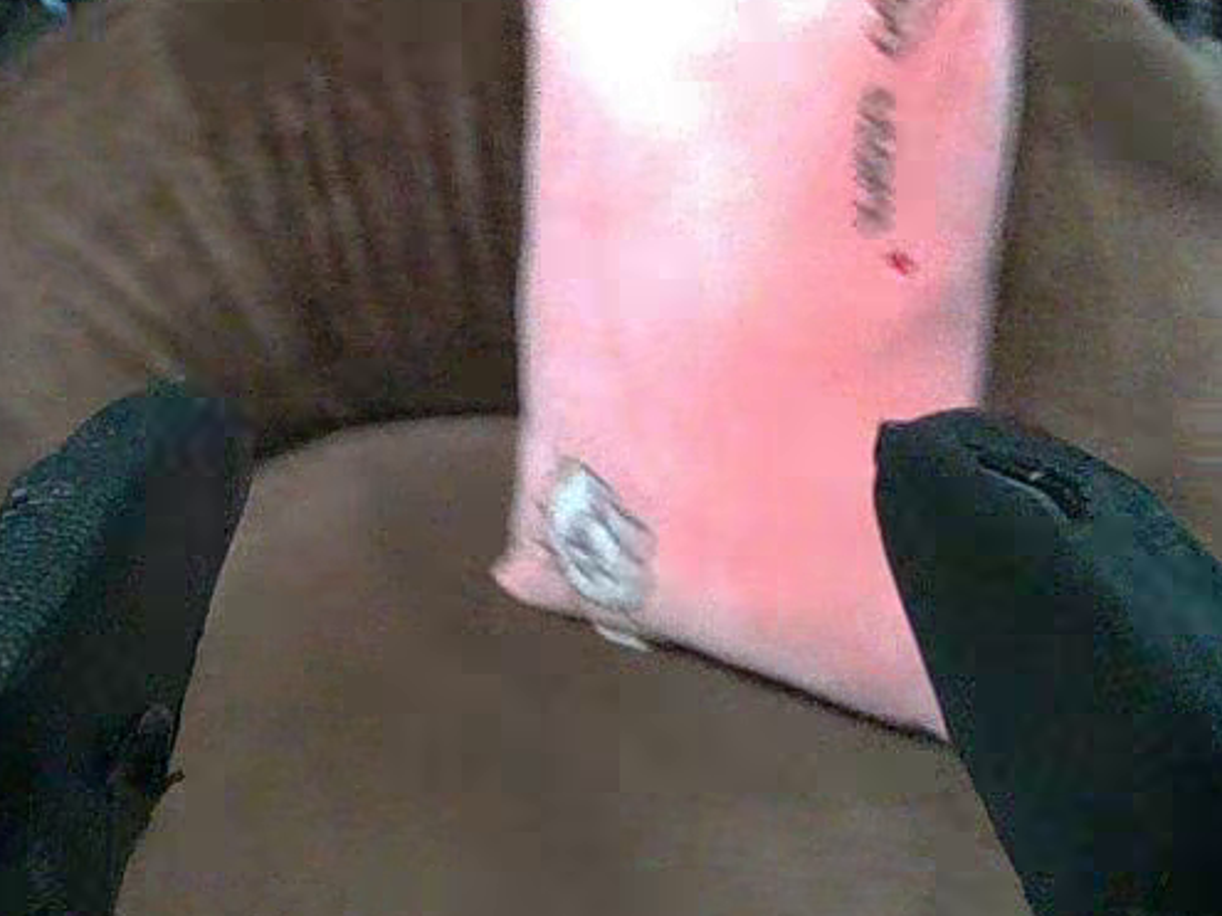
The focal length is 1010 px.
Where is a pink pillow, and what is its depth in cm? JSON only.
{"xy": [771, 117], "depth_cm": 46.4}
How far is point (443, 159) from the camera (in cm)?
67.0
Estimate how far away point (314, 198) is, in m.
0.698
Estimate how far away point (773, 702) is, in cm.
53.4
